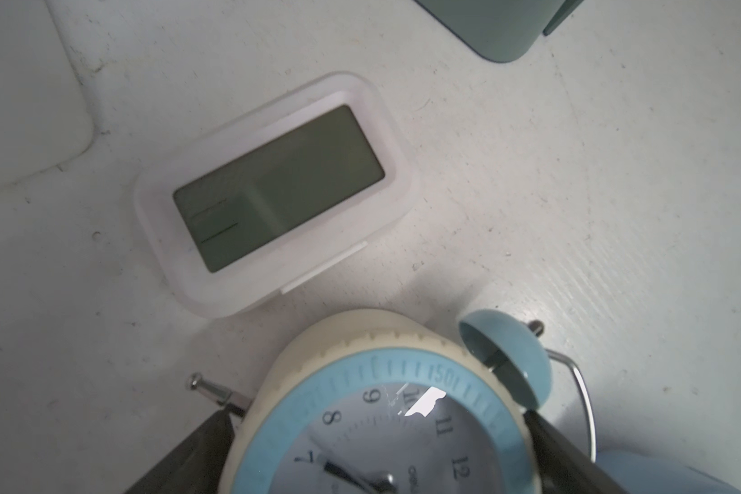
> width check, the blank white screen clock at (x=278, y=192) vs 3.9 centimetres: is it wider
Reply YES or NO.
YES.
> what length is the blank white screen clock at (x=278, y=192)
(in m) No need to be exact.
I make the blank white screen clock at (x=278, y=192) about 0.10 metres.
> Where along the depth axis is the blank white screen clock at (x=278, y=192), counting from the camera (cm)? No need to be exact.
Approximately 12 centimetres.
